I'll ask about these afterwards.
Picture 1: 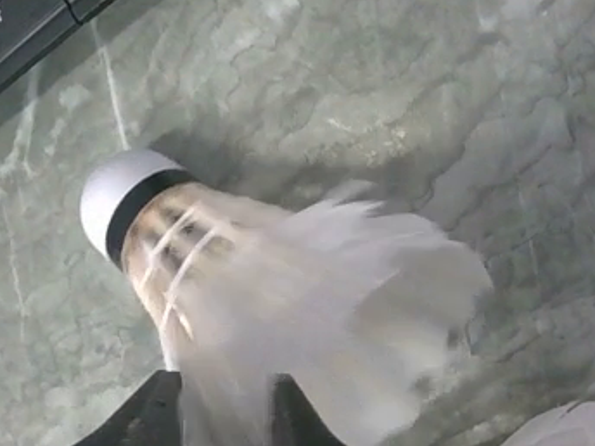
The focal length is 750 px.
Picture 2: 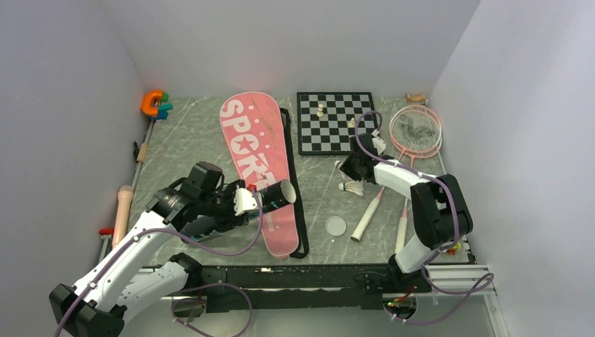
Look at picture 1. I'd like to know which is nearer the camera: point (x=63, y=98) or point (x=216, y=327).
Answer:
point (x=216, y=327)
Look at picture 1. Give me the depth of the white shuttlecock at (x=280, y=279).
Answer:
about 138 millimeters
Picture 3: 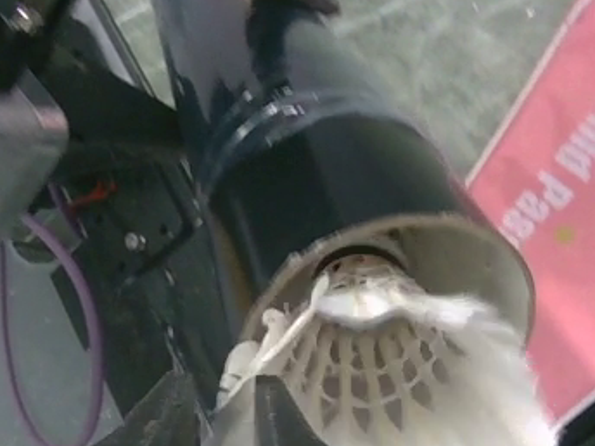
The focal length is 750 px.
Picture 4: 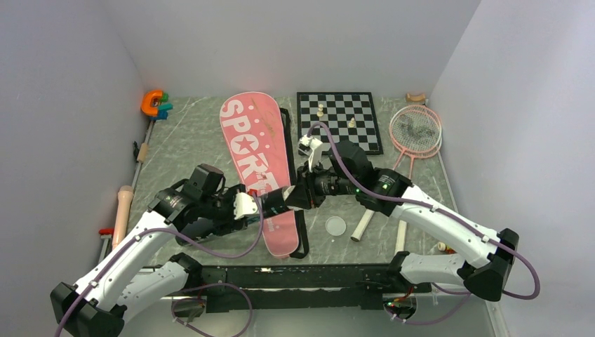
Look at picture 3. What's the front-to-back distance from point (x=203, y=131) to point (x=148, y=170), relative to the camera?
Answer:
about 275 millimeters
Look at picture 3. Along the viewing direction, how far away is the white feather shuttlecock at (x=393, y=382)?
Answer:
about 173 millimeters
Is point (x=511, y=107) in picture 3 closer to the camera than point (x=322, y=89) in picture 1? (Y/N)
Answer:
N
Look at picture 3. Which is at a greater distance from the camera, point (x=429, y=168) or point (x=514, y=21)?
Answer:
point (x=514, y=21)
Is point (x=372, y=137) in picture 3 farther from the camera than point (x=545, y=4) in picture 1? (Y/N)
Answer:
Y
